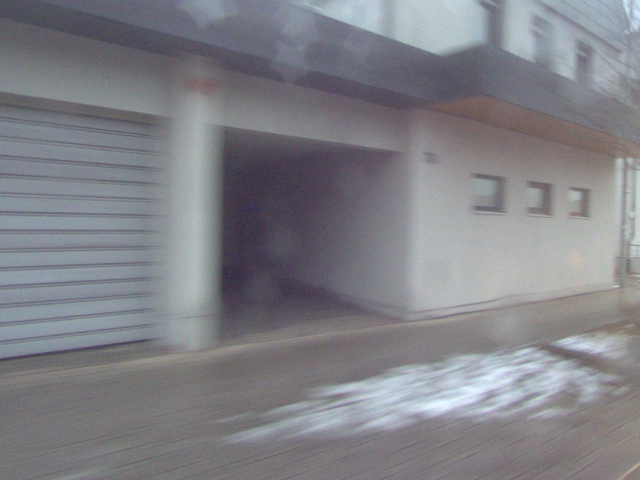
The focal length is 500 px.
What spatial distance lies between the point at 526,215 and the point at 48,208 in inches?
295

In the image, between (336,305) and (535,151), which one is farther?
(535,151)

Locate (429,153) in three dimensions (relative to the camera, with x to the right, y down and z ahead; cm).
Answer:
(164, -124, 727)

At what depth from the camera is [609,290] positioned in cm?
1078

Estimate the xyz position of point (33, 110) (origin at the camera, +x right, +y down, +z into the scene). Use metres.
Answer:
(-2.71, -1.19, 5.01)

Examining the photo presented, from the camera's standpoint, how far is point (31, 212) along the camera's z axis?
5072 millimetres

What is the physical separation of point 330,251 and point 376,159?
209cm

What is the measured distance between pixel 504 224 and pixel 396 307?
2.67 meters

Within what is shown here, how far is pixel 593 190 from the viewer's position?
10595 millimetres

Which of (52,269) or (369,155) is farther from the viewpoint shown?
(369,155)

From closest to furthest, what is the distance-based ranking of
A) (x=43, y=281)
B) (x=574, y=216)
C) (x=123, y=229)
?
(x=43, y=281) < (x=123, y=229) < (x=574, y=216)

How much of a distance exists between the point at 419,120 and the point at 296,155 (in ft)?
12.3

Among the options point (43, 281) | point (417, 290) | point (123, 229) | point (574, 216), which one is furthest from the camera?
point (574, 216)

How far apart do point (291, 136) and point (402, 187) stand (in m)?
1.94

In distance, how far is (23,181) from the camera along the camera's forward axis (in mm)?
4991

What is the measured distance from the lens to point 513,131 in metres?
8.56

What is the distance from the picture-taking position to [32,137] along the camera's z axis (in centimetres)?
503

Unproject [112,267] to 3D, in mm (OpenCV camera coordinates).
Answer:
(-2166, 276, 5480)

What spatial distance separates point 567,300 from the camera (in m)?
9.23

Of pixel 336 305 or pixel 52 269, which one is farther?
pixel 336 305

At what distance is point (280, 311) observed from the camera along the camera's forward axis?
7817 mm

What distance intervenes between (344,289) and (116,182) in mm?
4482

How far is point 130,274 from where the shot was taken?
5.58 metres
